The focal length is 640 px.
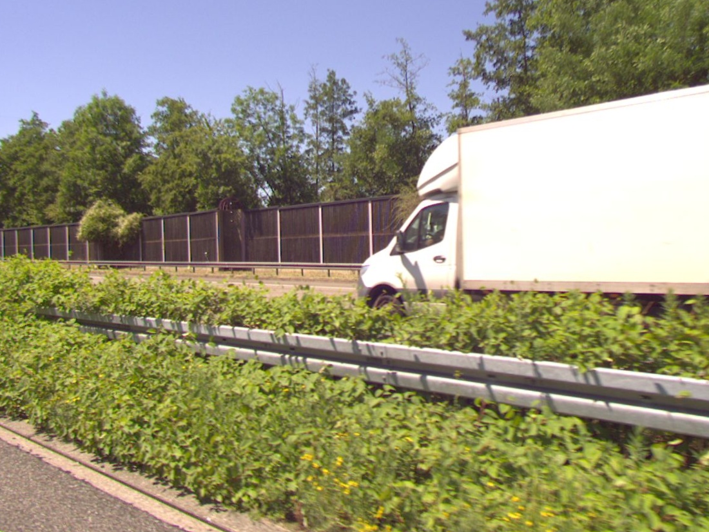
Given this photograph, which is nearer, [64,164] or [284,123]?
[284,123]

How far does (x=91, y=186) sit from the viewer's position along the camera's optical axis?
53.3 m

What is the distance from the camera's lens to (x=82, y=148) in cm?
5304

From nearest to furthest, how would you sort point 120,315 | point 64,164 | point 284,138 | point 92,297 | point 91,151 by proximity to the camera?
point 120,315, point 92,297, point 284,138, point 91,151, point 64,164

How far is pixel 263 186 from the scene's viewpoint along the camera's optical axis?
1606 inches

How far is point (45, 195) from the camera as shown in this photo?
65506 millimetres

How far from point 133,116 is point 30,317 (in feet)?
193

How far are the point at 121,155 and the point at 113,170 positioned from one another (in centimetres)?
221

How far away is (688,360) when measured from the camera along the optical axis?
3570 mm

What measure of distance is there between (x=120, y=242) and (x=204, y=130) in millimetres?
10539

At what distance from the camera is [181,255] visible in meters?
43.5

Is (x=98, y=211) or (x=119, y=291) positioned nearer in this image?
(x=119, y=291)

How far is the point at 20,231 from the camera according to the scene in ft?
235

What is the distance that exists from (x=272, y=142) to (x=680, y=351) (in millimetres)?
39681

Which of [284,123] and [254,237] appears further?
[284,123]

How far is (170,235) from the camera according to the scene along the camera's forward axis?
44.6 metres

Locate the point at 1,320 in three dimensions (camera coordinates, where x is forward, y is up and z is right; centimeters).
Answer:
(970, -77, -520)

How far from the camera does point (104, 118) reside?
5379cm

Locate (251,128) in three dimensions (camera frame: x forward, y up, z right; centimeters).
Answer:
(4323, 901, -694)

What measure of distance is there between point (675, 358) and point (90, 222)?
51273 mm

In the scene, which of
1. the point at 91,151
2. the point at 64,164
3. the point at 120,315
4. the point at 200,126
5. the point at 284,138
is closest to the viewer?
the point at 120,315

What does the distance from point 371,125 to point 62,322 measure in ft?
89.9

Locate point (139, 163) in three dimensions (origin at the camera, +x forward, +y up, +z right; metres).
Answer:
(54.18, 8.35, -17.97)
